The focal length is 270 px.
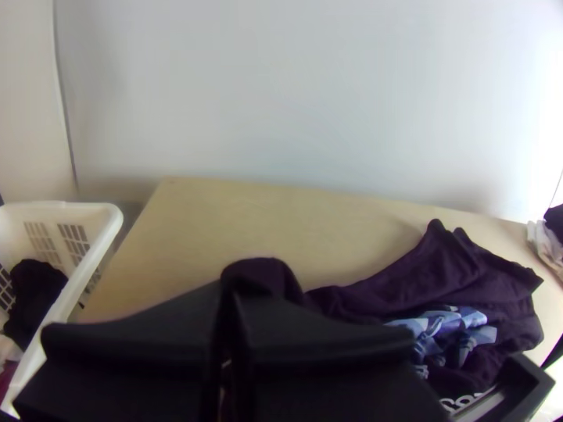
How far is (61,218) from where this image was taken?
1.266ft

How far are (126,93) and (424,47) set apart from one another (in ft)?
2.368

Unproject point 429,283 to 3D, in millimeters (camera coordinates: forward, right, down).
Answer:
(351, 227, 103)

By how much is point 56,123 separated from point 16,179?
395mm

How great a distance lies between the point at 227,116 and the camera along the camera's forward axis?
0.571 m

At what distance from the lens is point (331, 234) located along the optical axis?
442 mm

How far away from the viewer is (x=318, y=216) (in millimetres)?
481

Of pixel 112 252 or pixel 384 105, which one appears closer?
pixel 112 252

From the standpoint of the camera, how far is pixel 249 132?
59.6 centimetres

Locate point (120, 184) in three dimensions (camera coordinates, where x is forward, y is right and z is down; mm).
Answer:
(660, -451, -78)

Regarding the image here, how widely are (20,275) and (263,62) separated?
0.719 m

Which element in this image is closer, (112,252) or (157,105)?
(112,252)

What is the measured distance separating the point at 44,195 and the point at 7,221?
41.7 centimetres

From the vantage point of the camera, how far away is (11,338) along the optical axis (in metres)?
0.294

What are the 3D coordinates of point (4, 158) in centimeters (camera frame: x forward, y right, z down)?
(60.2, -103.8, -22.1)

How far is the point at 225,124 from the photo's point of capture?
581 millimetres

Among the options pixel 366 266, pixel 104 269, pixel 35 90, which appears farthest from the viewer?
pixel 35 90

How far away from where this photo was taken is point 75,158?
612 mm

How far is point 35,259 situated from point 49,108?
18.00 inches

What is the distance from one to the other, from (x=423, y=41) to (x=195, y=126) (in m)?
0.592

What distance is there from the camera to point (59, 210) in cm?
37.8

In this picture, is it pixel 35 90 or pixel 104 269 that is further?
pixel 35 90

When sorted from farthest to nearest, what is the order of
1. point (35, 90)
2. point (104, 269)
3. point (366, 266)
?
point (35, 90) > point (366, 266) > point (104, 269)
